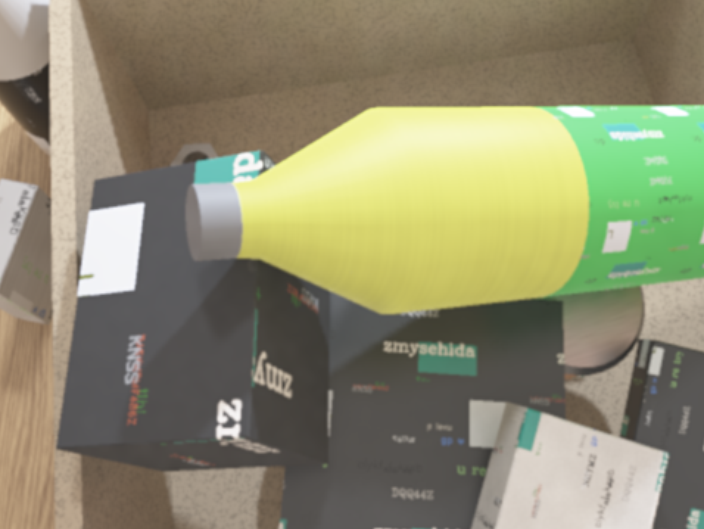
> How far from the camera would you say the bottle at pixel [530, 202] is?
Looks like 32.7 cm.
> Which is nearer in depth, the spot at pixel [111, 289] or the spot at pixel [555, 89]?
That would be the spot at pixel [111, 289].
> From where the camera is, is the spot at pixel [463, 255] the more distant one compared to the spot at pixel [539, 420]?
nope
> camera to the box at pixel [190, 339] distance pls
About 34.4 cm from the camera.
> is the spot at pixel [444, 497] behind the spot at pixel [467, 180] depth-wise
yep
> Could you estimate how far the spot at pixel [479, 86] is from the camera?
The depth is 61.1 cm.
> Compute the norm of the vector from the spot at pixel [463, 255] to the box at pixel [190, 339].
Best guess: 11.8 cm.
